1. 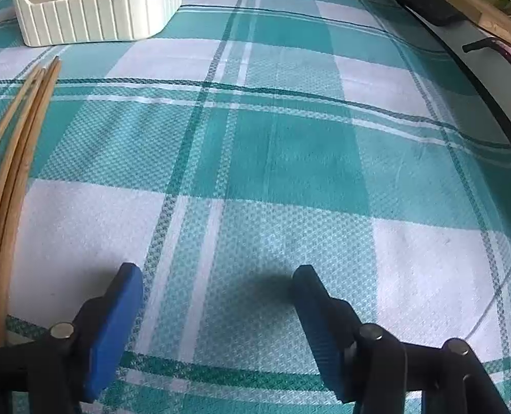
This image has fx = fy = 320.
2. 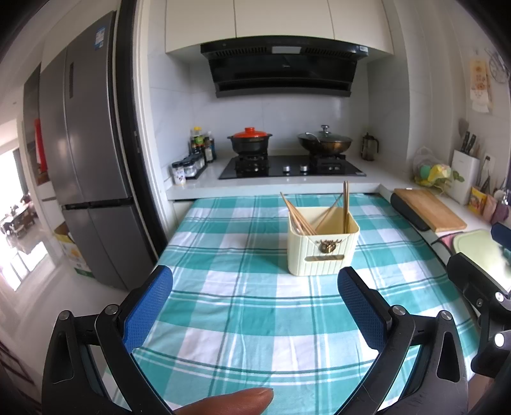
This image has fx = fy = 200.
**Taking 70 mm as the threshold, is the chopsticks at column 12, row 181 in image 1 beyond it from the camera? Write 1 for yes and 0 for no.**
1

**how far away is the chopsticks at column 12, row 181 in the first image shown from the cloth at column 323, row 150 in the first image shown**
175 mm

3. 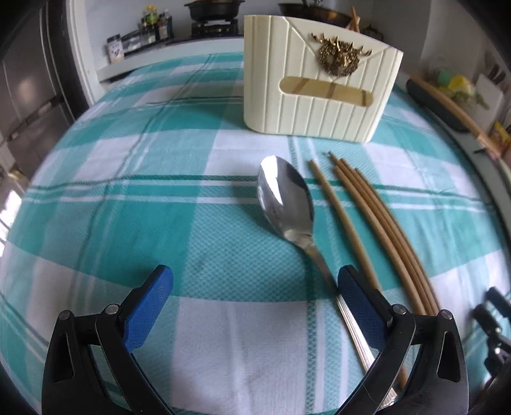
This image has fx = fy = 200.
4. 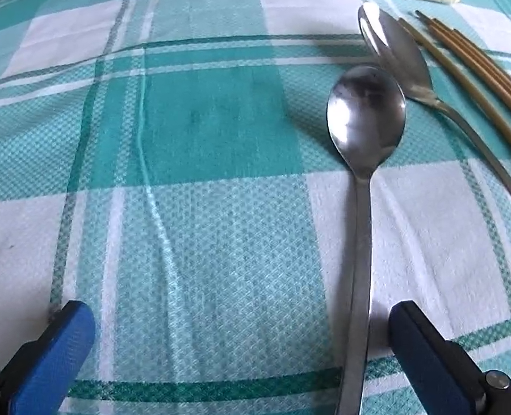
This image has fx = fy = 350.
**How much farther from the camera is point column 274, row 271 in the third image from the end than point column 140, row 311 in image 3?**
412 mm

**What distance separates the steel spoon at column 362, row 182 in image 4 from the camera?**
138 mm

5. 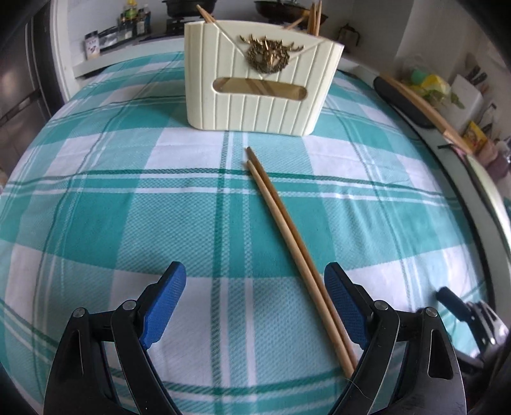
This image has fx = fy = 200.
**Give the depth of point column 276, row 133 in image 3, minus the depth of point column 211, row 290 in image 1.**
77 mm

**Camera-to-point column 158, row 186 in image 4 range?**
135 mm

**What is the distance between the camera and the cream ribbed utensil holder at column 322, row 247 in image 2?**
405 mm

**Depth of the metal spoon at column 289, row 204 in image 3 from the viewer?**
127 mm

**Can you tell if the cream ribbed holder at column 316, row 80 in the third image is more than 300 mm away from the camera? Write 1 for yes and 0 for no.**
0

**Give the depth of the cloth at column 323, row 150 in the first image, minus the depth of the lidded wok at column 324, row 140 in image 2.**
-720 mm

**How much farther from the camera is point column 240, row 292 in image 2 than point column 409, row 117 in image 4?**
271 mm

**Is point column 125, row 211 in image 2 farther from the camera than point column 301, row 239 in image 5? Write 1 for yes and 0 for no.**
1

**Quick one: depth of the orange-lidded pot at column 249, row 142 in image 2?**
979 mm

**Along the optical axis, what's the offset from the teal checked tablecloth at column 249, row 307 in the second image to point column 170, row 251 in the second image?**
175 mm

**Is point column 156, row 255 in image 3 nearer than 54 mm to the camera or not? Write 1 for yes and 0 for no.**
0

